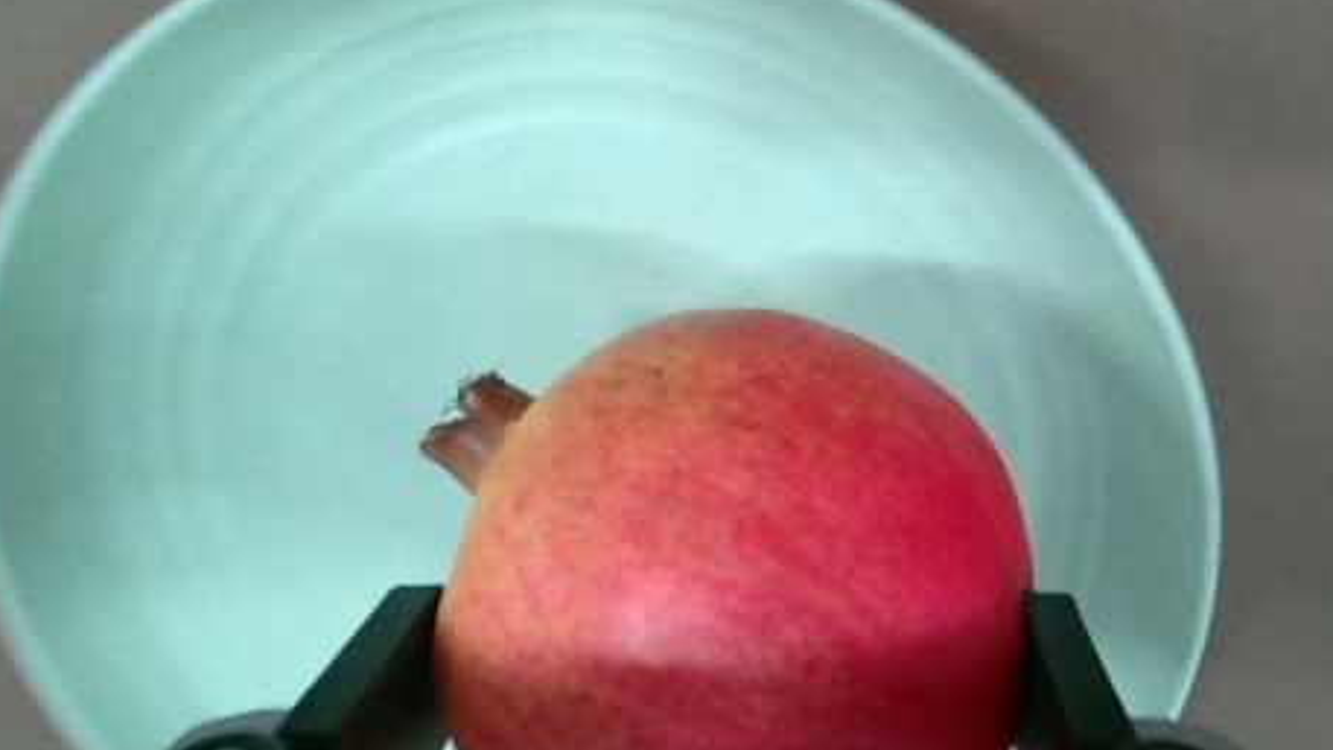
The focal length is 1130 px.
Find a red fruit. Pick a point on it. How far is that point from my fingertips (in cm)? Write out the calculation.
Where the fingertips would meet: pixel (740, 631), depth ≈ 16.4 cm
Red fruit: pixel (727, 660), depth ≈ 12.3 cm
Forward = object depth - fingertip depth = 12.3 - 16.4 = -4.1 cm
Right of the fingertips ≈ 0.1 cm
Down from the fingertips ≈ -1.2 cm
Distance = √(forward² + right² + down²) = √((-4.1)² + 0.1² + (-1.2)²) = 4.3 cm
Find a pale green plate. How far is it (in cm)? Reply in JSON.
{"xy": [436, 144], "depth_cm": 20.4}
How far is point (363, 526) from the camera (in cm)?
23.0
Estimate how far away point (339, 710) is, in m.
0.12
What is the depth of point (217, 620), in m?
0.23
